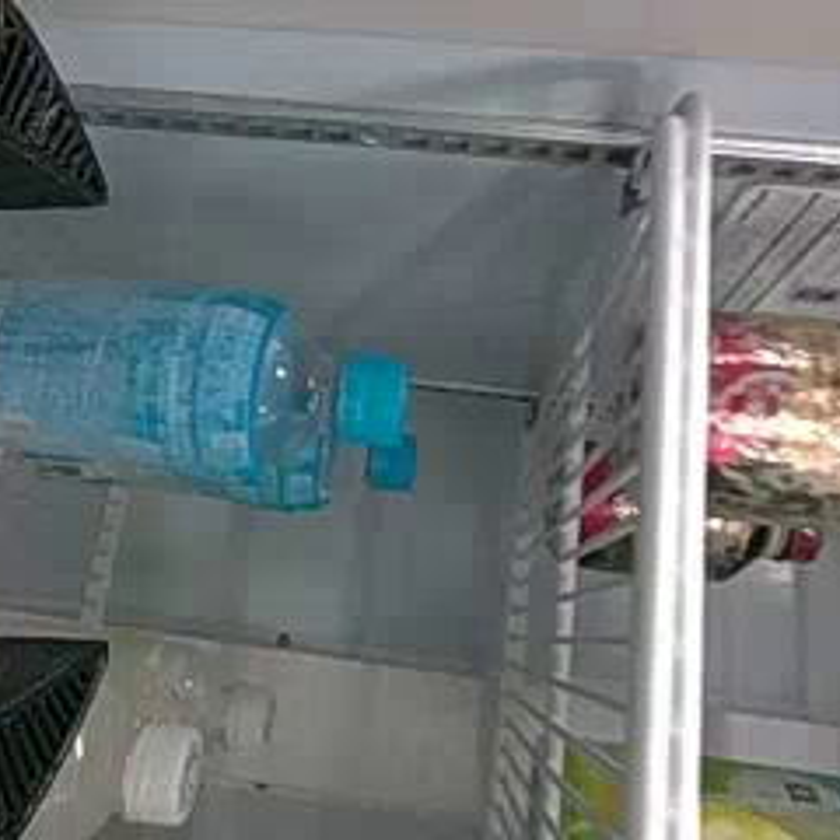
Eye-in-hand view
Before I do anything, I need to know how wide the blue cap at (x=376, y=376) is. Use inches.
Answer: 0.9 inches
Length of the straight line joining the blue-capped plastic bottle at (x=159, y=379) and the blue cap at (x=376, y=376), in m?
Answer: 0.069 meters
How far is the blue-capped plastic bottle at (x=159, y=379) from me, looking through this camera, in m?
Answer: 0.240 meters
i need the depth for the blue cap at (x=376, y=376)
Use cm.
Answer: 25.2 centimeters
